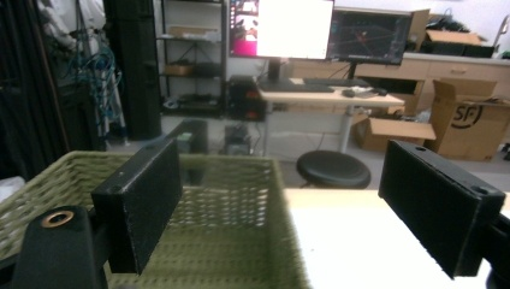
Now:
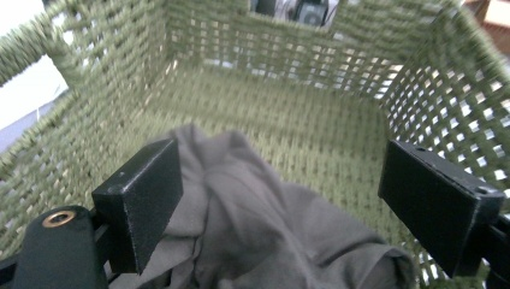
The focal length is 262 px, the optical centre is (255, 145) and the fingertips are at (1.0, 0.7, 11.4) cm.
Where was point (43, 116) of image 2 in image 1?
out of view
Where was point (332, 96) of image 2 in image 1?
[223, 232]
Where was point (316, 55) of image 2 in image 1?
[203, 205]
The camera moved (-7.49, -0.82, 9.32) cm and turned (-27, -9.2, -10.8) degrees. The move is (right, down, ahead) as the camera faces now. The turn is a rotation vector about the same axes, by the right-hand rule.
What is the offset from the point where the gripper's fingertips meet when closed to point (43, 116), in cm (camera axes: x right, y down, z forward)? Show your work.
In image 1: out of view, so can't triangulate
Depth by eye ≈ 15.5 cm
Right of the camera ≈ -12.7 cm
Down from the camera ≈ -1.7 cm
Offset = (right, down, depth) - fingertips = (-12.7, -1.7, 15.5) - (1.0, 0.7, 11.4) = (-13.7, -2.4, 4.1) cm
Between the fingers? no
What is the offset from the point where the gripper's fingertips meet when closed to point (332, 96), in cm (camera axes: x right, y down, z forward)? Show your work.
In image 1: (223, 232)
Lens distortion: small
With the camera's turn undone = (223, 232) rotated by (27, 9.2, 10.8) degrees = (263, 102)
Disparity in x = 263 - 332 = -69 px
Pixels from centre = 263 - 255 = 8 px
Depth = (focal length × move right - pixels from centre × move ahead) / disparity = (262 × (-7.49) - 8 × 9.32) / (-69) = (-1962.38 - 74.56) / (-69) = -2036.94 / (-69) = 29.5 cm
Right of the camera = (x - centre x) × depth / focal length = (332 - 255) × 29.5 / 262 = 8.7 cm
Down from the camera = (y - centre y) × depth / focal length = (96 - 145) × 29.5 / 262 = -5.5 cm
Offset = (right, down, depth) - fingertips = (8.7, -5.5, 29.5) - (1.0, 0.7, 11.4) = (7.7, -6.2, 18.1) cm
Between the fingers? no
